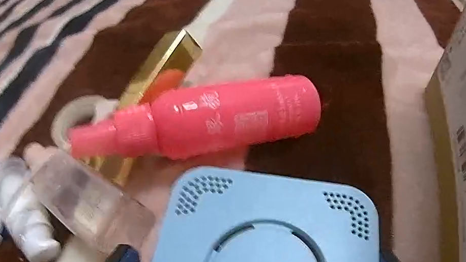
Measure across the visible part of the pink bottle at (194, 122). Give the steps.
Real size ≈ 3.1 cm
Opposite edges: (190, 88), (199, 154)
Size in pixels = √((199 − 190)² + (154 − 88)²) = 67 px
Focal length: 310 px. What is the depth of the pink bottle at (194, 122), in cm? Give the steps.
Distance = focal length × real size / size in pixels = 310 × 3.1 / 67 = 14.3 cm
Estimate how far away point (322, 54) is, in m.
0.210
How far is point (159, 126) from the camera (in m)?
0.130
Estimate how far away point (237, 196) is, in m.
0.117
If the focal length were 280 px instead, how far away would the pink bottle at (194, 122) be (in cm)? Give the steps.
Distance = focal length × real size / size in pixels = 280 × 3.1 / 67 = 13.0 cm
